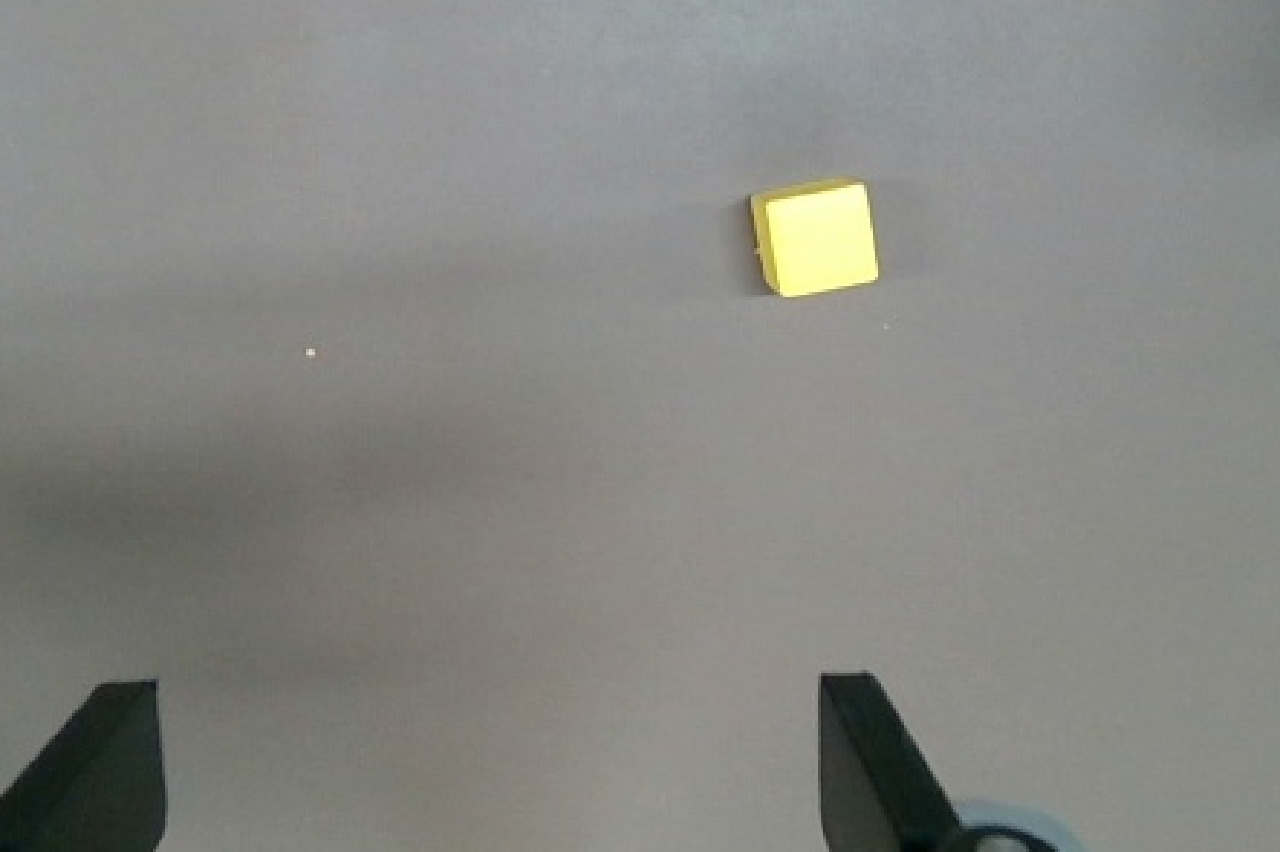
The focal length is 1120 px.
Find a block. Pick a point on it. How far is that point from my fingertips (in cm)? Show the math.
Where the fingertips would meet: at (491, 697), depth ≈ 16.4 cm
Block: at (819, 244), depth ≈ 54.4 cm
Forward = object depth - fingertip depth = 54.4 - 16.4 = 38.0 cm
Right of the fingertips ≈ 13.4 cm
Down from the fingertips ≈ -8.2 cm
Total distance = √(forward² + right² + down²) = √(38.0² + 13.4² + (-8.2)²) = 41.1 cm
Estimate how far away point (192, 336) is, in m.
0.599
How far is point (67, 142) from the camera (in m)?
0.584
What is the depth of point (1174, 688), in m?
0.626
